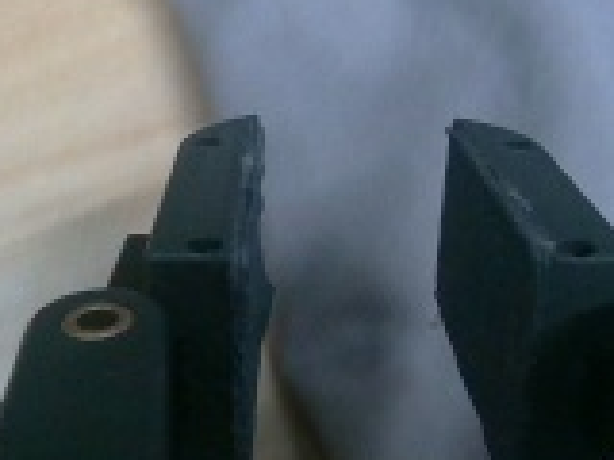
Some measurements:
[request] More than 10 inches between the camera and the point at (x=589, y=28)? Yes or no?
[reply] no
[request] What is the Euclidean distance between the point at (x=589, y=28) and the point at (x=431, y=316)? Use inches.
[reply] 2.3 inches
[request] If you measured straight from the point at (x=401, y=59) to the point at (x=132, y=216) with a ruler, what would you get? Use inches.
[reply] 1.9 inches
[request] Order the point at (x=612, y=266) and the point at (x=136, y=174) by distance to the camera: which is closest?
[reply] the point at (x=612, y=266)
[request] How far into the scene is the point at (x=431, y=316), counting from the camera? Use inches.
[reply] 4.1 inches
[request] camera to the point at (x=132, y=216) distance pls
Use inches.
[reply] 5.2 inches
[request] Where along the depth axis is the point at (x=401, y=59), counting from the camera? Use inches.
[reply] 4.9 inches
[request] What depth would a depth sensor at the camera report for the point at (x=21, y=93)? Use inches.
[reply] 5.5 inches
